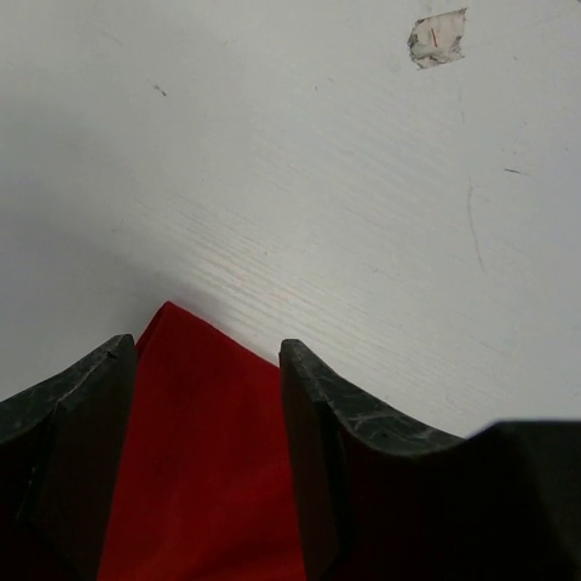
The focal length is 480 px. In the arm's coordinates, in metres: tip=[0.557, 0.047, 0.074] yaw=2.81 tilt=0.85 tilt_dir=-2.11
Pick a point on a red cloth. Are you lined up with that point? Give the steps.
Red cloth: pixel (202, 505)
Spot straight below the gripper: (184, 329)
Error right in the image ~ 0.009 m
Error up in the image ~ -0.078 m
Image right, in the arm's axes = (cos(yaw), sin(yaw)) = (cos(2.81), sin(2.81)) = (-0.946, 0.326)
Image up, in the arm's axes = (-sin(yaw), cos(yaw)) = (-0.326, -0.946)
Move = error right * image right + error up * image up = 0.009 * (-0.946, 0.326) + (-0.078) * (-0.326, -0.946) = (0.017, 0.077) m
New position = tip + move = (0.557, 0.047) + (0.017, 0.077) = (0.574, 0.124) m
Distance to move = sqrt(0.017**2 + 0.077**2) = 0.079 m
Lined up (within 0.02 m)? 0.079 >= 0.02, so no
